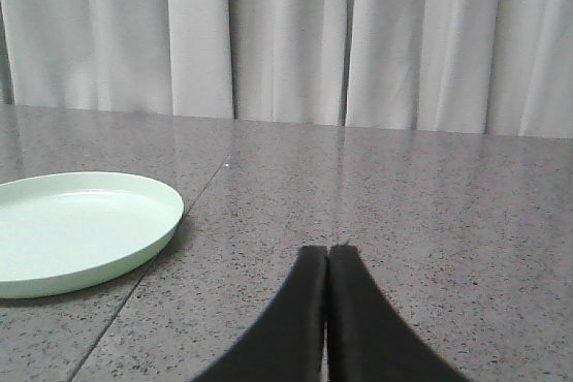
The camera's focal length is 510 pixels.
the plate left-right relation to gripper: left
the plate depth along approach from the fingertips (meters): 0.258
